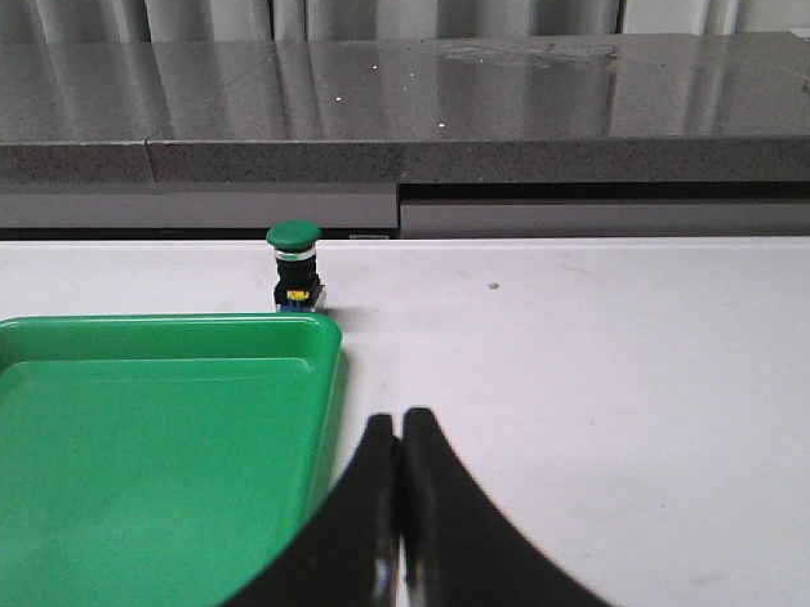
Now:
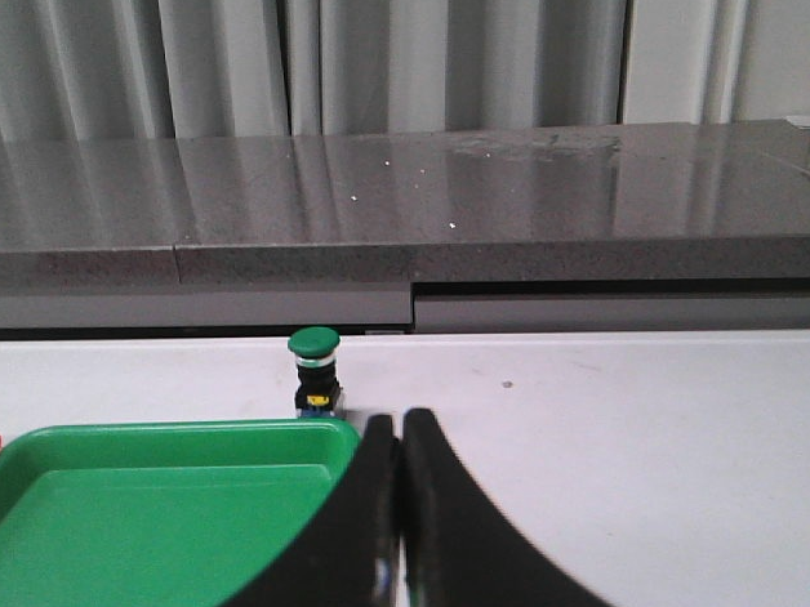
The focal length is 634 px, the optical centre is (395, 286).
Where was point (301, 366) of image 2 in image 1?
[280, 260]
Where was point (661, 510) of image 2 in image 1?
[645, 402]
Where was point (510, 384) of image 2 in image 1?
[496, 286]
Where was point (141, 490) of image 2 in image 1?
[115, 381]
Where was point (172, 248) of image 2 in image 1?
[144, 142]
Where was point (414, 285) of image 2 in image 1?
[400, 187]
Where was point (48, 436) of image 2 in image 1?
[16, 327]
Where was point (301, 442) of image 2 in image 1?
[280, 336]
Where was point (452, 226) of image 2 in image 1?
[441, 126]
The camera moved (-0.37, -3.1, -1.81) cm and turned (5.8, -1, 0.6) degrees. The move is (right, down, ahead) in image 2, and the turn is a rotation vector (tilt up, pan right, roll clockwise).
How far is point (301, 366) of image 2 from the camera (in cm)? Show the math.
Match in image 1: (280, 260)
Lens distortion: small
Without the rotation = (280, 260) rotated by (-5.8, 1, -0.6) degrees = (291, 325)
Shift in y = 325 − 366 = -41 px
Pixels from centre = 325 − 286 = 39 px
Depth = (focal length × move down − pixels from centre × move ahead) / shift = (634 × (-3.1) − 39 × (-1.81)) / (-41) = (-1965.4 − (-70.59)) / (-41) = -1894.81 / (-41) = 46.2 cm
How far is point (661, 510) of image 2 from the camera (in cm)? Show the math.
Match in image 1: (645, 402)
Lens distortion: small
Without the rotation = (645, 402) rotated by (-5.8, 1, -0.6) degrees = (666, 468)
Shift in y = 468 − 510 = -42 px
Pixels from centre = 468 − 286 = 182 px
Depth = (focal length × move down − pixels from centre × move ahead) / shift = (634 × (-3.1) − 182 × (-1.81)) / (-42) = (-1965.4 − (-329.42)) / (-42) = -1635.98 / (-42) = 39.0 cm
